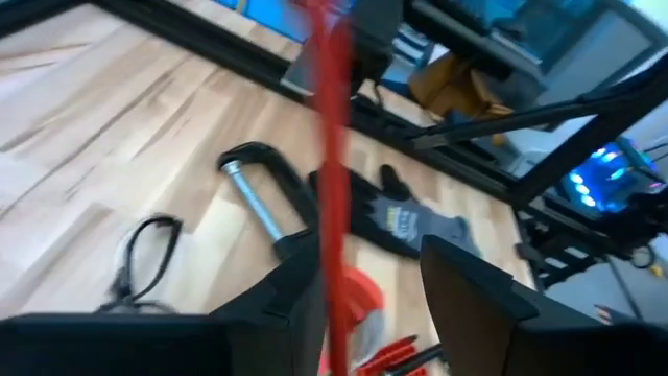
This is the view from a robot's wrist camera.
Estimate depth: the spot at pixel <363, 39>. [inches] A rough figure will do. approximately 17 inches
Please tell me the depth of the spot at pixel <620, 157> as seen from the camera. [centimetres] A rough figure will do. approximately 223 centimetres
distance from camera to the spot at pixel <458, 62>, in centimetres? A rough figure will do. approximately 125 centimetres
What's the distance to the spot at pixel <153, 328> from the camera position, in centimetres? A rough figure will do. approximately 3 centimetres
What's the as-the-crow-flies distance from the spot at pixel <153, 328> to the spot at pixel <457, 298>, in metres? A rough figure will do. approximately 0.06 metres
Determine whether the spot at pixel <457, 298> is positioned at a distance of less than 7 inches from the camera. yes
